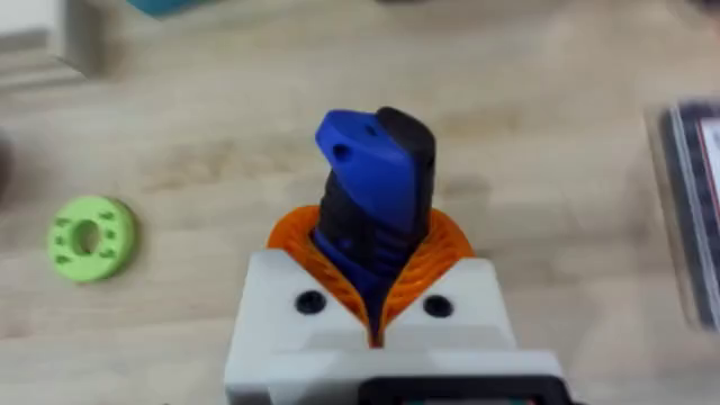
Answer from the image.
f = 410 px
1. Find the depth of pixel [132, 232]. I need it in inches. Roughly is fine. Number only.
18
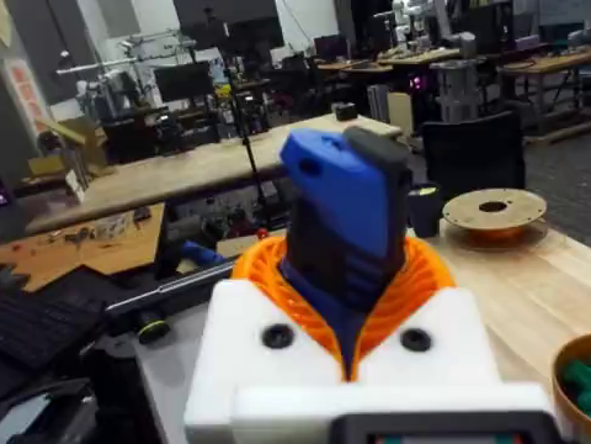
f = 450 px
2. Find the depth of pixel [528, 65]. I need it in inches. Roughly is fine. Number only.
149
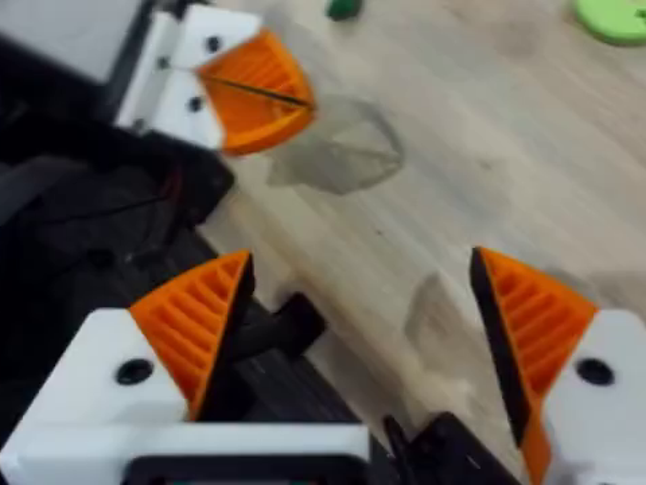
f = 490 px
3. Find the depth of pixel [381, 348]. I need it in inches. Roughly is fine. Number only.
17
